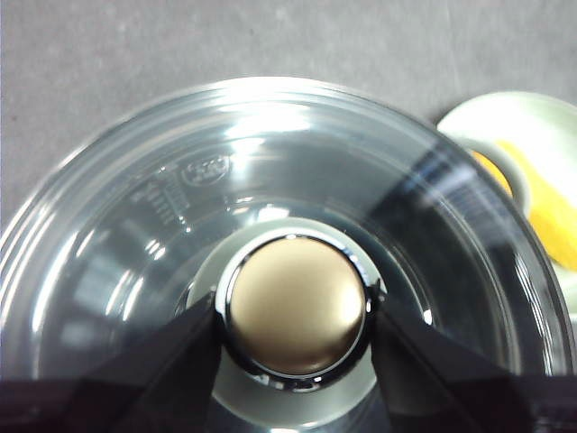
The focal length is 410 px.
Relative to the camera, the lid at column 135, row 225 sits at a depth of 18.1 cm.
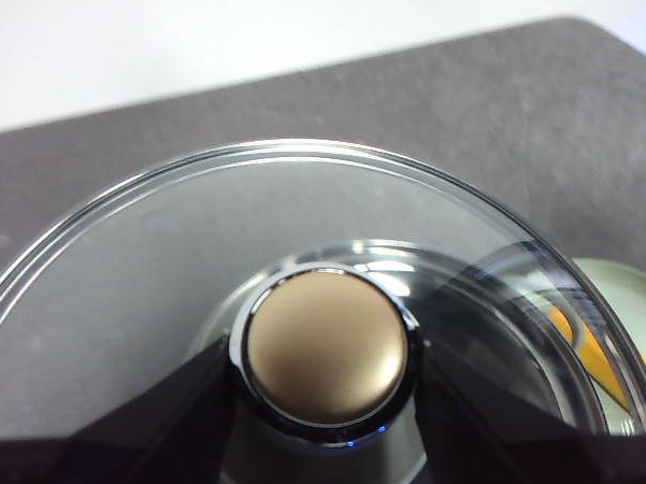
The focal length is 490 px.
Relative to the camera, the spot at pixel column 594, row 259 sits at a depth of 53.3 cm.
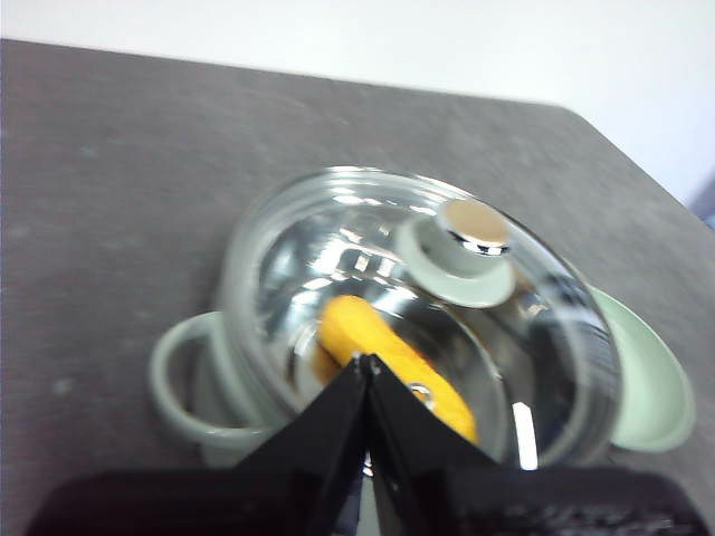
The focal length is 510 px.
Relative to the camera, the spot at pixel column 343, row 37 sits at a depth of 76.0 cm.
